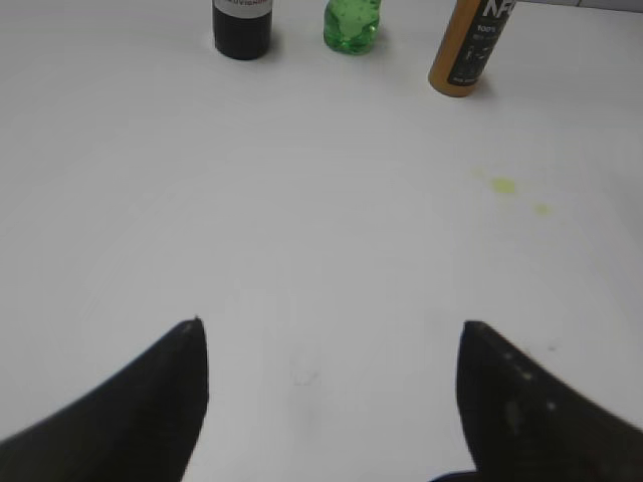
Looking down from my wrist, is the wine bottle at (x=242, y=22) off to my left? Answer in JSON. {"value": true}
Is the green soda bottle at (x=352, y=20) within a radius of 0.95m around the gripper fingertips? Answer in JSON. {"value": true}
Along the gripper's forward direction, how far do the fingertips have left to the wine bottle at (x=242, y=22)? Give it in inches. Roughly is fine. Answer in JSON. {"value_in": 16}
